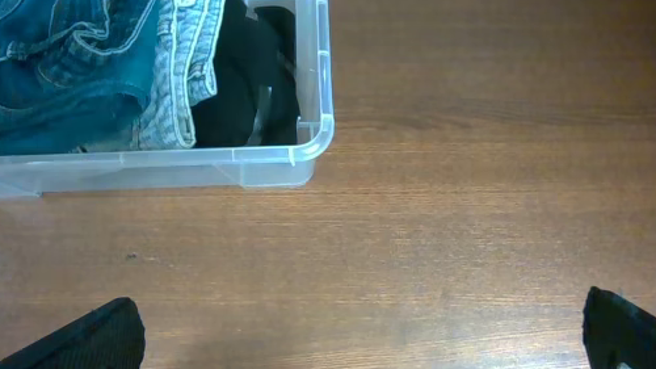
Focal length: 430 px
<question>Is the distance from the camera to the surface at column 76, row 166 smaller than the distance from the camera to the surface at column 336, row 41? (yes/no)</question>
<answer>yes</answer>
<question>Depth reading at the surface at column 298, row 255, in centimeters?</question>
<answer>42.4 centimetres</answer>
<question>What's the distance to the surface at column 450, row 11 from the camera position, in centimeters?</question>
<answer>51.3 centimetres</answer>
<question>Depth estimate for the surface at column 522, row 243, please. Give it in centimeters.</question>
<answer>42.9 centimetres</answer>
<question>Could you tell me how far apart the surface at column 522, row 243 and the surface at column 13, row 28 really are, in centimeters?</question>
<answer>47.9 centimetres</answer>
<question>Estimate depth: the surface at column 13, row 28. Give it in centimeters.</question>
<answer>31.6 centimetres</answer>
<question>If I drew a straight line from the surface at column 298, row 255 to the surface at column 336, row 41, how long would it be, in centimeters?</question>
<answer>25.3 centimetres</answer>
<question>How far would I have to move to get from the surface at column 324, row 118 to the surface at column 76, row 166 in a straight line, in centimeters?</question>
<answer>18.2 centimetres</answer>
